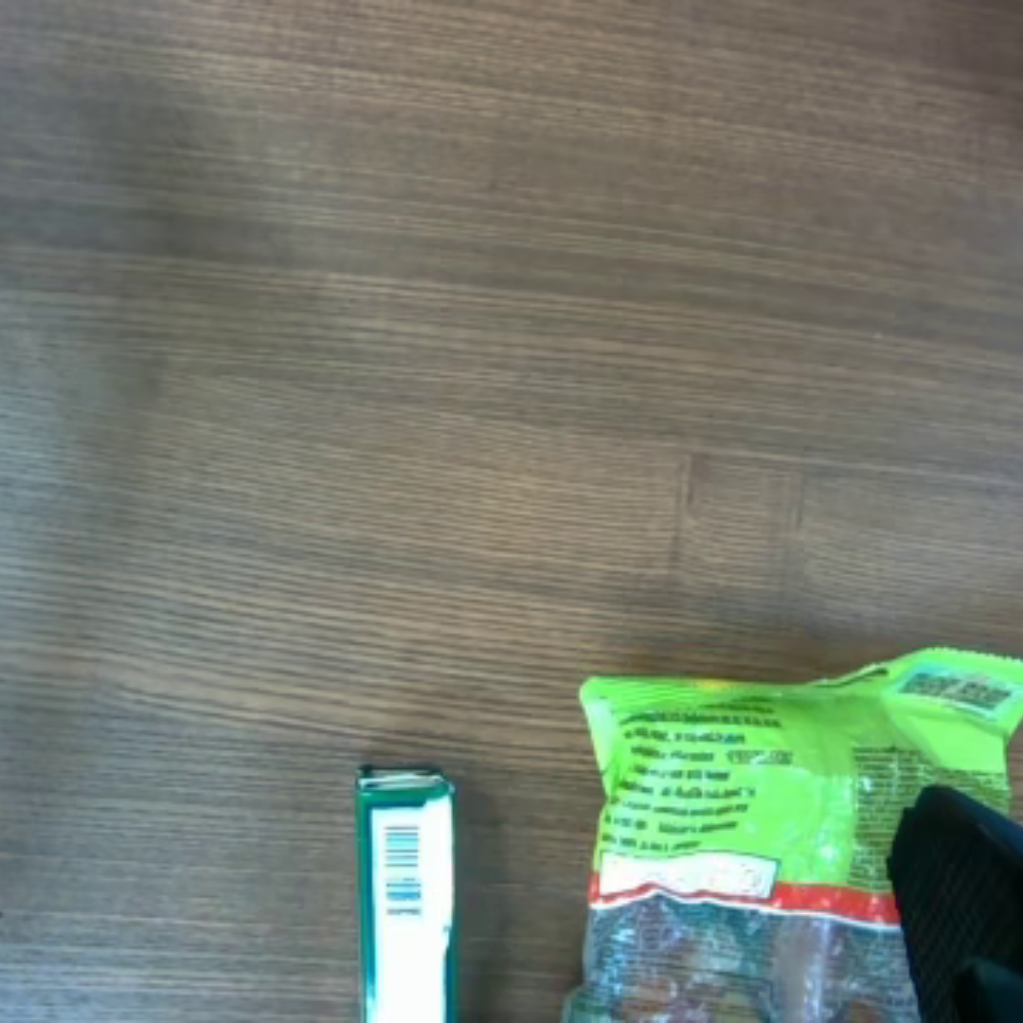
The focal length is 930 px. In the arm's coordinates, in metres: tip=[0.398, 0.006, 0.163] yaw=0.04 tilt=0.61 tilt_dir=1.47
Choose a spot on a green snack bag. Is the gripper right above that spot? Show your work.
Green snack bag: at (765, 777)
Where the gripper would land: (381, 715)
Gap right in the image ≈ 0.101 m
Gap up in the image ≈ -0.014 m
Image right, in the arm's axes = (cos(yaw), sin(yaw)) = (cos(0.04), sin(0.04)) = (0.999, 0.040)
Image up, in the arm's axes = (-sin(yaw), cos(yaw)) = (-0.040, 0.999)
Move = gap right × image right + gap up × image up = 0.101 × (0.999, 0.040) + (-0.014) × (-0.040, 0.999) = (0.101, -0.010) m
Target = tip + move = (0.398, 0.006) + (0.101, -0.010) = (0.499, -0.004) m
Distance to move = √(0.101² + (-0.010)²) = 0.101 m
Lined up (within 0.02 m)? 0.101 ≥ 0.02, so no
